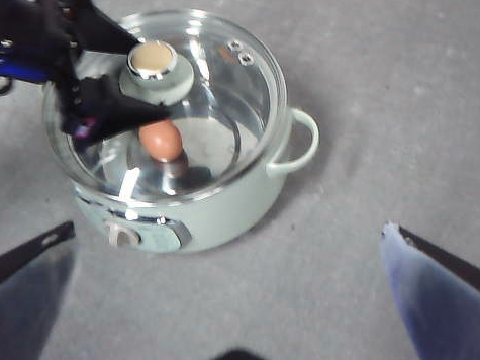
Prompt: If a printed copy of the photo were rotated by 180 degrees once, where would the egg near <161, 141> be, right or left? Format: JSON
Response: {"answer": "right"}

Prompt: Which way, right or left, should a helper shove the egg near <161, 141>, as seen by the camera, so the gap between it and the gripper grows? Format: JSON
Response: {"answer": "left"}

